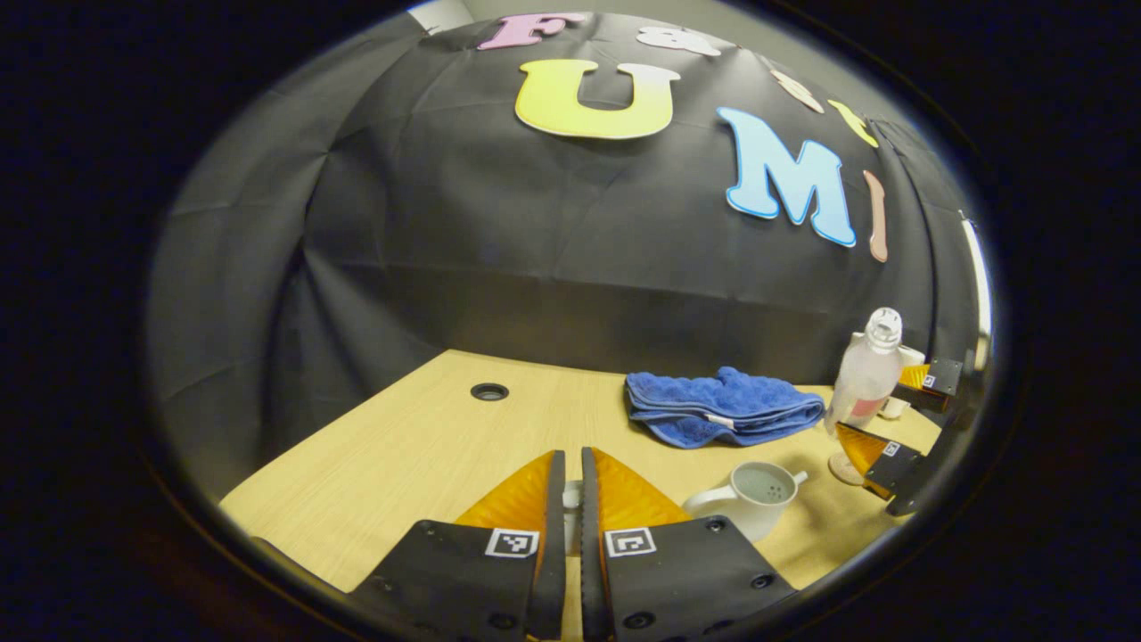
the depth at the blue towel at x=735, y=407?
approximately 13.8 inches

